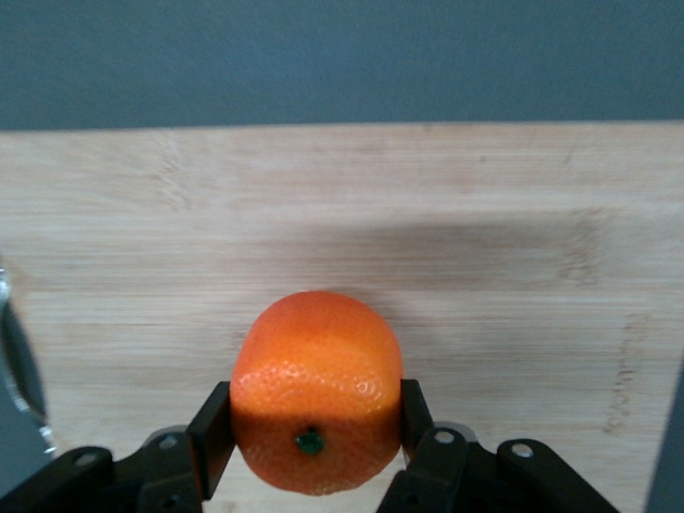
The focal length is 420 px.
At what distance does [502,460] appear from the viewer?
0.338 feet

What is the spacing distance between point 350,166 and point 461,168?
0.155ft

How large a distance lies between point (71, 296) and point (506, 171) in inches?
8.35

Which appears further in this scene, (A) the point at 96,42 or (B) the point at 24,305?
(B) the point at 24,305

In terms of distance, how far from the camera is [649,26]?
0.555ft

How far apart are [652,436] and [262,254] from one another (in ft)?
0.72

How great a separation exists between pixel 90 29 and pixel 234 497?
0.25 m

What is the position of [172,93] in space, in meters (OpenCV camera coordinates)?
(-0.077, -0.075, 0.183)

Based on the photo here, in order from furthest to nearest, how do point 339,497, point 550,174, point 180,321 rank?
1. point 339,497
2. point 180,321
3. point 550,174

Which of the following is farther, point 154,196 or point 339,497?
point 339,497

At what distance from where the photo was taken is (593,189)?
176 millimetres

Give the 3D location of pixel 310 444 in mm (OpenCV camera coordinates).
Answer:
(-11, 57, 128)

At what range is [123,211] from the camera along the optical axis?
187 mm

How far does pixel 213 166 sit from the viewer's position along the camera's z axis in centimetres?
18.0

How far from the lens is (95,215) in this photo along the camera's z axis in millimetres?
189

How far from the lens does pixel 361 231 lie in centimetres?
18.5

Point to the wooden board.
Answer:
(480, 234)

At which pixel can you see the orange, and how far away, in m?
[314,391], 0.128 m

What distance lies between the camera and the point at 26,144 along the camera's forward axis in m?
0.18
